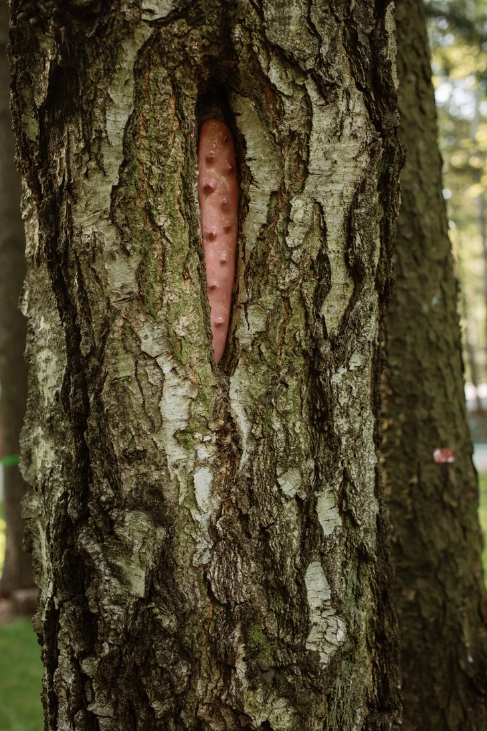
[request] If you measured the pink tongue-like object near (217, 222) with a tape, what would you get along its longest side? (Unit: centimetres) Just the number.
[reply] 19.5
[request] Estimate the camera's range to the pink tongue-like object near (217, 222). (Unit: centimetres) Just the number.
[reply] 67.1
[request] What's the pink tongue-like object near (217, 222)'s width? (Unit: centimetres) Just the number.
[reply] 2.7
